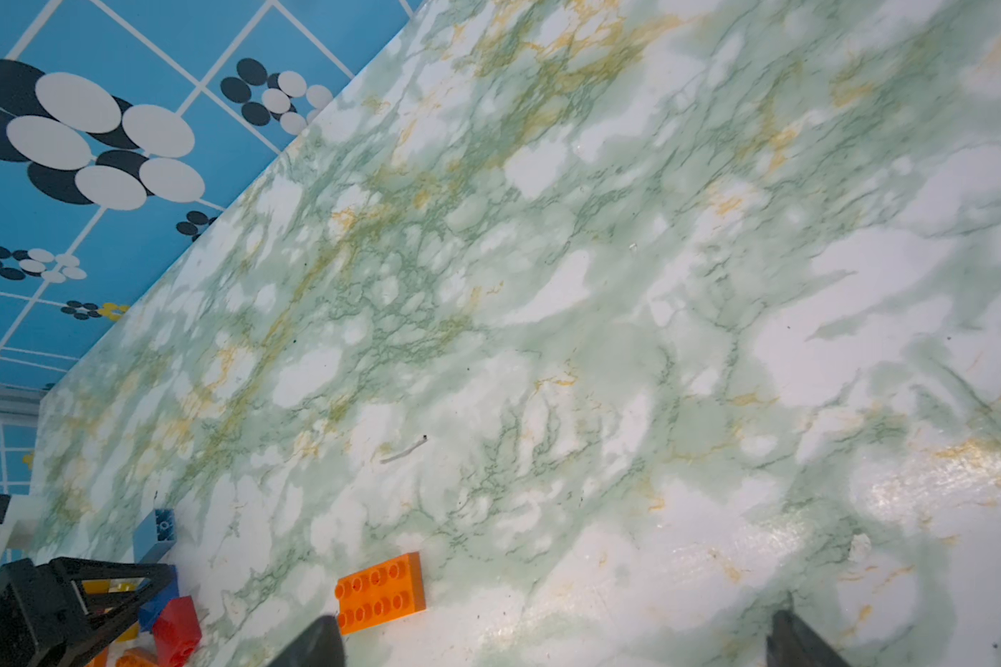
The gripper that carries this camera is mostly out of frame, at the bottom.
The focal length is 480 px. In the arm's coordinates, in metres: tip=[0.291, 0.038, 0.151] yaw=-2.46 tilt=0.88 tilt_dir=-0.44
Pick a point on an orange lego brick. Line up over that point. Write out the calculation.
Orange lego brick: at (379, 594)
Where the gripper would land: (703, 581)
Error right in the image ≈ -0.186 m
Error up in the image ≈ -0.015 m
Image right, in the arm's axes = (cos(yaw), sin(yaw)) = (cos(-2.46), sin(-2.46)) = (-0.777, -0.630)
Image up, in the arm's axes = (-sin(yaw), cos(yaw)) = (0.630, -0.777)
Move = error right × image right + error up × image up = -0.186 × (-0.777, -0.630) + (-0.015) × (0.630, -0.777) = (0.135, 0.129) m
New position = tip + move = (0.291, 0.038) + (0.135, 0.129) = (0.426, 0.167) m
Length of the move = √(0.135² + 0.129²) = 0.187 m
Lined up already (within 0.02 m)? 0.187 ≥ 0.02, so no
